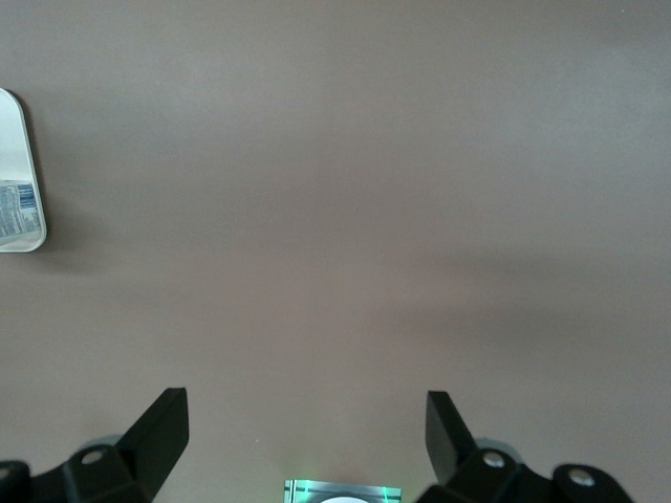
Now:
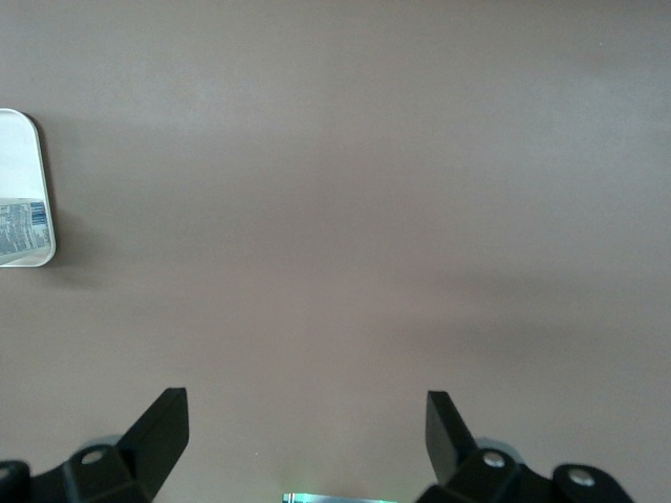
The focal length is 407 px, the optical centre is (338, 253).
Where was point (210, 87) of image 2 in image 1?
[203, 61]
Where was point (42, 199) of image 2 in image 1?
[30, 181]
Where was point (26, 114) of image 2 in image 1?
[10, 91]
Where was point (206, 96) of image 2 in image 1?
[199, 71]
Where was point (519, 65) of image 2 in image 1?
[533, 35]
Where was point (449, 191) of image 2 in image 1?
[456, 171]
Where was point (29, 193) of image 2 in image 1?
[16, 175]
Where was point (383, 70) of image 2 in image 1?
[387, 42]
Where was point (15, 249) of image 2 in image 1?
[3, 234]
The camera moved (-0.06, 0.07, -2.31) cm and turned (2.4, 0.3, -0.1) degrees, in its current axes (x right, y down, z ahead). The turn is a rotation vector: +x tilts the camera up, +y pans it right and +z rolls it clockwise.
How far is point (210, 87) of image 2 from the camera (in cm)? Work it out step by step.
Same point in image 1: (203, 61)
Lens distortion: small
Without the rotation = (203, 61) rotated by (-2.4, -0.3, 0.1) degrees = (203, 81)
Shift in x = 203 − 210 = -7 px, too small to triangulate
Depth ≈ 54.5 cm
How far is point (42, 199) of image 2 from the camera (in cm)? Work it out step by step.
Same point in image 1: (30, 181)
Lens distortion: small
Without the rotation = (30, 181) rotated by (-2.4, -0.3, 0.1) degrees = (29, 198)
Shift in x = 29 − 42 = -13 px
Pixels from centre = 29 − 338 = -309 px
Depth = (focal length × move right − pixels from centre × move ahead) / shift = (407 × (-0.06) − (-309) × (-2.31)) / (-13) = (-24.42 − 713.79) / (-13) = -738.21 / (-13) = 56.8 cm
